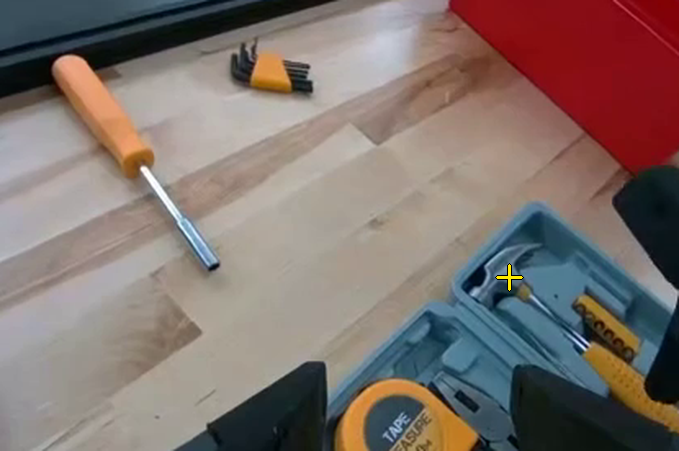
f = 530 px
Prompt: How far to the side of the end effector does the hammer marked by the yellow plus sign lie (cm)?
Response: right by 7.1

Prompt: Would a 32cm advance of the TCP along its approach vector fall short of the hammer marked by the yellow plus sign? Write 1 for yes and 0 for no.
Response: 0

